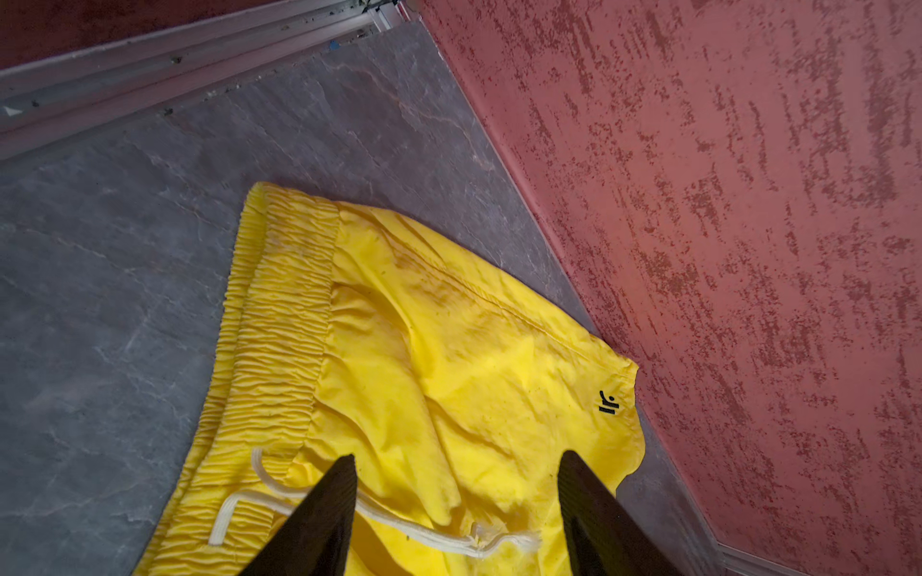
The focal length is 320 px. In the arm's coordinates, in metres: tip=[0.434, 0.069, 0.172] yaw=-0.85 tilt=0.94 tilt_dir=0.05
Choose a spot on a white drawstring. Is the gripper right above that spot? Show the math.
White drawstring: at (446, 543)
Going straight down, the gripper lands at: (307, 416)
Error right in the picture ≈ 0.093 m
Error up in the picture ≈ -0.084 m
Picture right, in the arm's axes = (cos(yaw), sin(yaw)) = (cos(-0.85), sin(-0.85)) = (0.660, -0.751)
Picture up, in the arm's axes = (-sin(yaw), cos(yaw)) = (0.751, 0.660)
Move = error right × picture right + error up × picture up = 0.093 × (0.660, -0.751) + (-0.084) × (0.751, 0.660) = (-0.002, -0.125) m
Goal = tip + move = (0.434, 0.069) + (-0.002, -0.125) = (0.432, -0.056) m
Length of the move = √((-0.002)² + (-0.125)²) = 0.125 m
Lined up (within 0.02 m)? 0.125 ≥ 0.02, so no
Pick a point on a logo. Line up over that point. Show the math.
Logo: at (610, 411)
Going straight down, the gripper lands at: (307, 416)
Error right in the picture ≈ 0.386 m
Error up in the picture ≈ -0.032 m
Picture right, in the arm's axes = (cos(yaw), sin(yaw)) = (cos(-0.85), sin(-0.85)) = (0.660, -0.751)
Picture up, in the arm's axes = (-sin(yaw), cos(yaw)) = (0.751, 0.660)
Move = error right × picture right + error up × picture up = 0.386 × (0.660, -0.751) + (-0.032) × (0.751, 0.660) = (0.231, -0.311) m
Goal = tip + move = (0.434, 0.069) + (0.231, -0.311) = (0.665, -0.242) m
Length of the move = √(0.231² + (-0.311)²) = 0.387 m
Lined up before moving (within 0.02 m)? 0.387 ≥ 0.02, so no
